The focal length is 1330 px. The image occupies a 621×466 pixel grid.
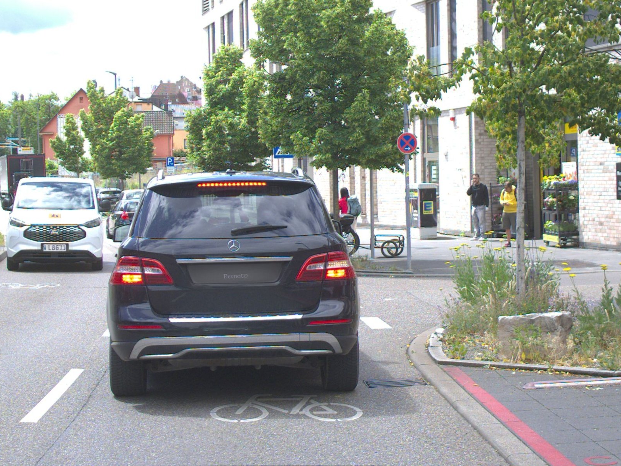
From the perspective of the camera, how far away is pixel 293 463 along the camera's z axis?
25.4 ft

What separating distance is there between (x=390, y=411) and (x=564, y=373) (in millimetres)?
1731

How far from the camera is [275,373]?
9633 mm

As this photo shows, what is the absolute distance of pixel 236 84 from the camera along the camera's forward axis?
1693 inches

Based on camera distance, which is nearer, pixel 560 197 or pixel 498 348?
pixel 498 348

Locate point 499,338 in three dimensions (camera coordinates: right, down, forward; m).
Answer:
(1.63, 0.91, 11.48)

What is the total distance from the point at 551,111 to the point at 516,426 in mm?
4880

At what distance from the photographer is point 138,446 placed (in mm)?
8247

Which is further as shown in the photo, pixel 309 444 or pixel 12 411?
pixel 12 411

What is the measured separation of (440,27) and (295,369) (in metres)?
32.0

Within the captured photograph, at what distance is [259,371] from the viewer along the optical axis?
9.65 metres

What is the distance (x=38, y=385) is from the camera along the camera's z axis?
11083mm

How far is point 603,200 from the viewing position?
30206 millimetres

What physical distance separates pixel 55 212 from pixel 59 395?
1721 cm

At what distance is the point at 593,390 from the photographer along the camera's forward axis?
996 cm

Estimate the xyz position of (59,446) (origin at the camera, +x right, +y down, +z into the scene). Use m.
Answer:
(-1.59, 1.34, 8.40)

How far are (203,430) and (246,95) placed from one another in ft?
112

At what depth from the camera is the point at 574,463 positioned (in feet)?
24.7

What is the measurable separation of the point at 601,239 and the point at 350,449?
2320cm

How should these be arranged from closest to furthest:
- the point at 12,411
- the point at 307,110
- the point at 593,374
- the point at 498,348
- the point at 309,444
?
the point at 309,444
the point at 12,411
the point at 593,374
the point at 498,348
the point at 307,110

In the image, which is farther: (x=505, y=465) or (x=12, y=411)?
(x=12, y=411)

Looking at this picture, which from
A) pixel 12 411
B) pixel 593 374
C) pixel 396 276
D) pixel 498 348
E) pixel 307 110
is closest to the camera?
pixel 12 411

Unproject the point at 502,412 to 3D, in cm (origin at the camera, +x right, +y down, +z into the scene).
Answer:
(132, 123, 924)
